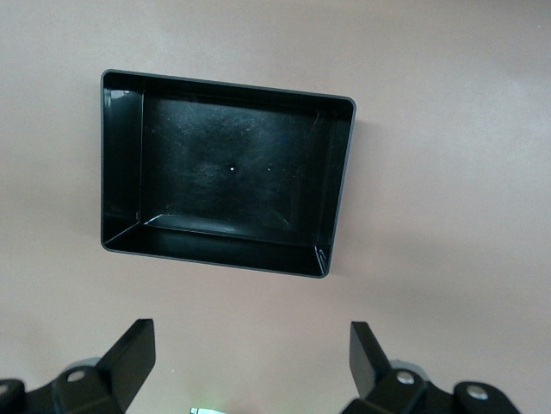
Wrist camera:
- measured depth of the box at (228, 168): 53 centimeters.
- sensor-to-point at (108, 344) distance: 61 centimeters.
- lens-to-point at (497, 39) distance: 48 centimeters.
